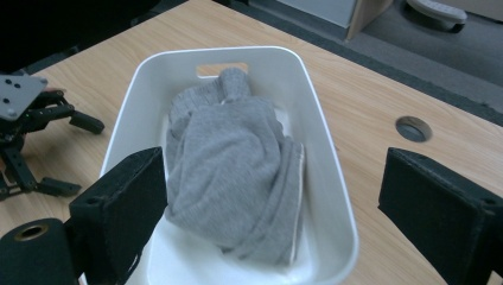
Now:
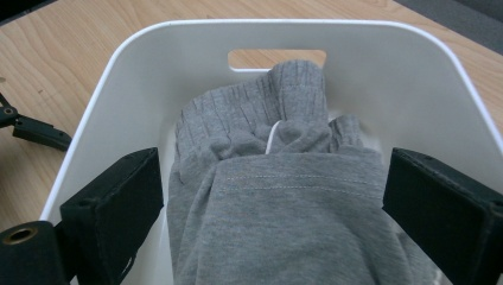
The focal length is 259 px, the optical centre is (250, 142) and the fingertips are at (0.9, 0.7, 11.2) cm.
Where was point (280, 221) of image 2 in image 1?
[222, 134]
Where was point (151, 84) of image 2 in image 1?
[154, 86]
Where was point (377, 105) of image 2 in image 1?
[280, 91]
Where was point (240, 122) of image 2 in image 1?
[204, 103]
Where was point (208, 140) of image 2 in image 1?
[187, 110]
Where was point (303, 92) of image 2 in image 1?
[234, 82]
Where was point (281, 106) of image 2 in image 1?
[224, 90]
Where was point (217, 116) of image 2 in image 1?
[192, 100]
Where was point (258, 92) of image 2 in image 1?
[214, 87]
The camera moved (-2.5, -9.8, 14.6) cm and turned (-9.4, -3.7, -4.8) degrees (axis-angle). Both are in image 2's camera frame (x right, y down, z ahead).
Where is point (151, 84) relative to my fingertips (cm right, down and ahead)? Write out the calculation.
Same point in image 1: (154, 86)
Lens distortion: small
With the camera's turn undone = (154, 86) rotated by (9.4, 3.7, 4.8) degrees = (175, 34)
Disparity in y = 34 - 84 = -50 px
Pixels from centre = 34 - 142 = -108 px
Depth = (focal length × move down - pixels from centre × move ahead) / disparity = (259 × (-9.8) - (-108) × 14.6) / (-50) = (-2538.2 - (-1576.8)) / (-50) = -961.4 / (-50) = 19.2 cm
Right of the camera = (x - centre x) × depth / focal length = (151 - 250) × 19.2 / 259 = -7.3 cm
Down from the camera = (y - centre y) × depth / focal length = (84 - 142) × 19.2 / 259 = -4.3 cm
From the fingertips = (right, down, depth) - fingertips = (-7.3, -4.3, 19.2) - (0.9, 0.7, 11.2) = (-8.2, -5.0, 8.0) cm
Would the fingertips close on that exact spot? no
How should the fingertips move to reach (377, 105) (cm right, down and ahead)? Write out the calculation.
Same point in image 1: (280, 91)
Lens distortion: small
With the camera's turn undone = (280, 91) rotated by (9.4, 3.7, 4.8) degrees = (305, 48)
Disparity in x = 305 - 377 = -72 px
Pixels from centre = 305 - 250 = 55 px
Depth = (focal length × move right - pixels from centre × move ahead) / disparity = (259 × (-2.5) - 55 × 14.6) / (-72) = (-647.5 - 803) / (-72) = -1450.5 / (-72) = 20.1 cm
Right of the camera = (x - centre x) × depth / focal length = (377 - 250) × 20.1 / 259 = 9.9 cm
Down from the camera = (y - centre y) × depth / focal length = (105 - 142) × 20.1 / 259 = -2.9 cm
From the fingertips = (right, down, depth) - fingertips = (9.9, -2.9, 20.1) - (0.9, 0.7, 11.2) = (9.0, -3.6, 8.9) cm
Would the fingertips close on that exact spot? no
